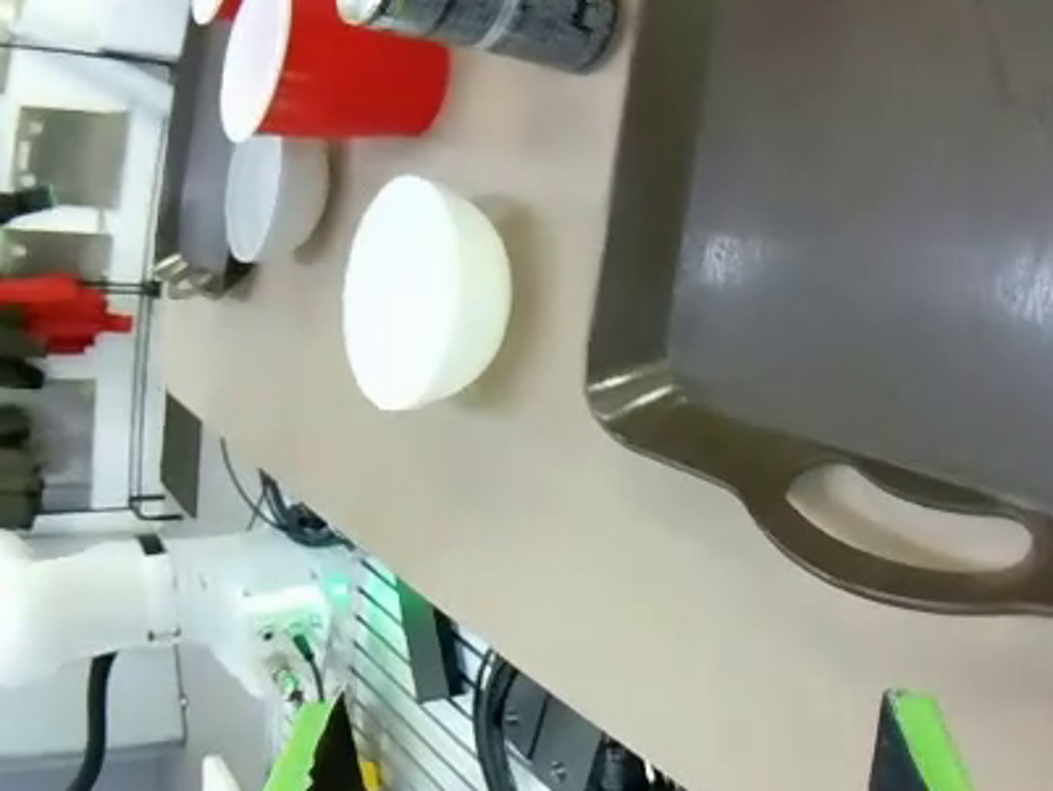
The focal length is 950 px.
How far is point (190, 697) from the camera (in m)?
4.023
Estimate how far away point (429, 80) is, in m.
0.500
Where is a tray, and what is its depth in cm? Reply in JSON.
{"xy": [1022, 214], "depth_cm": 25.1}
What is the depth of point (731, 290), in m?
0.341
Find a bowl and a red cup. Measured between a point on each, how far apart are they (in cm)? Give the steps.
Bowl: at (426, 282), depth ≈ 42.8 cm
Red cup: at (305, 72), depth ≈ 44.1 cm
Gap across the image ≈ 13.3 cm
Depth gap = 44.1 - 42.8 = 1.3 cm
Total distance = sqrt(gap across the image^2 + depth gap^2) = sqrt(13.3^2 + 1.3^2) = 13.4 cm
